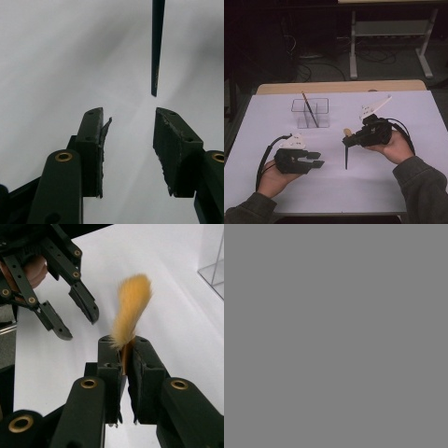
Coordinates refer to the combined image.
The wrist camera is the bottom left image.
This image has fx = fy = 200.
**What's the range from the camera to pixel (221, 373)? Answer in a sentence.**
The distance between the lens and pixel (221, 373) is 9.0 inches.

**Guess how far pixel (5, 338) is from the lens. Answer in a sentence.**
The range from the camera to pixel (5, 338) is 49.0 inches.

**Report the depth value at pixel (218, 335). Answer in a sentence.**
The estimated depth of pixel (218, 335) from the camera is 10.0 inches.

**For this image, determine the depth of pixel (13, 233). Answer in a sentence.**
Pixel (13, 233) appears at a camera distance of 7.0 inches.

